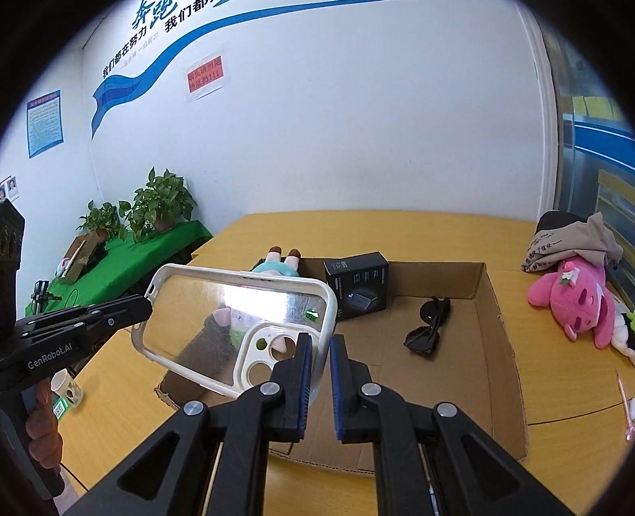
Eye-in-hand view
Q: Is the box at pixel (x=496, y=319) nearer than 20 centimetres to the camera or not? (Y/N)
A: N
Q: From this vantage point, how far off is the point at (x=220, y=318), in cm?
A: 14.8 centimetres
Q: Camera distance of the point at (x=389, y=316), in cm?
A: 40.7 centimetres
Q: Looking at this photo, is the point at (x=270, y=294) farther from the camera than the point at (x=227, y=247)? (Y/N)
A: N
